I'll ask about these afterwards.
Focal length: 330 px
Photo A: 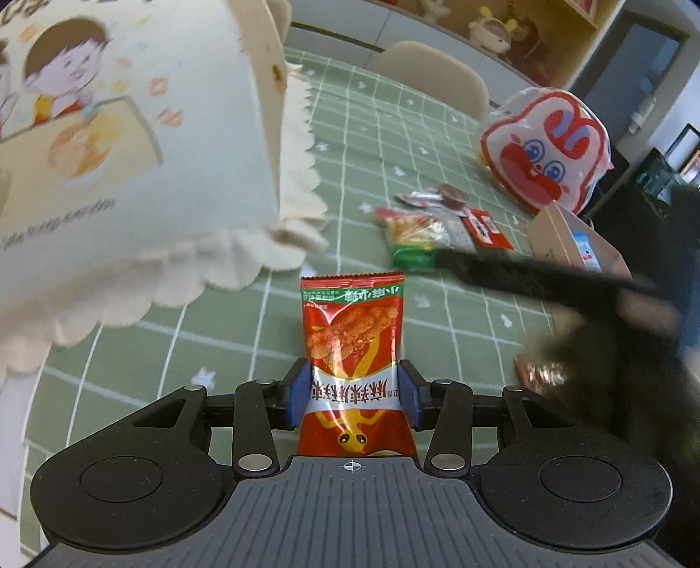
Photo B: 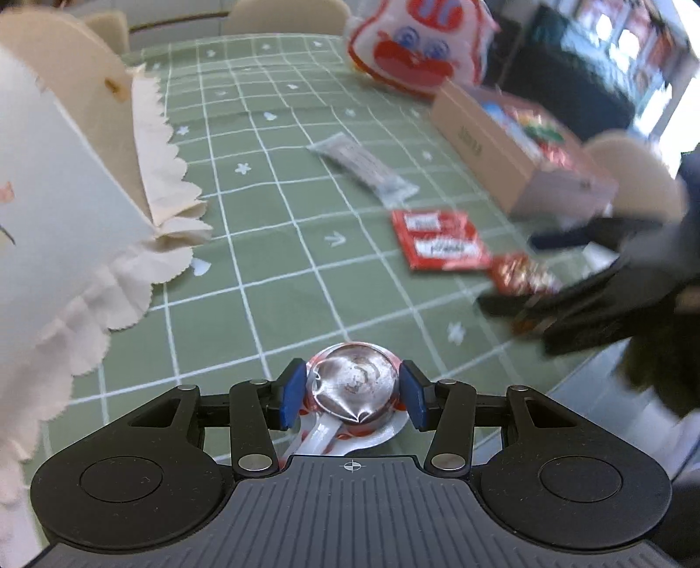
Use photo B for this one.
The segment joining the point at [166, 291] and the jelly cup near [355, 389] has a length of 13.4 centimetres.
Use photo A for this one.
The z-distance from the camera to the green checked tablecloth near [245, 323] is 19.7 centimetres.
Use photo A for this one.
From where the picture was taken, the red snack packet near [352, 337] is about 13.6 centimetres away.
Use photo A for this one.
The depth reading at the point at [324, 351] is 13.6 centimetres.
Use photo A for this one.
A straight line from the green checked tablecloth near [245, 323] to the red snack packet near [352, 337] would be 9.0 centimetres long.
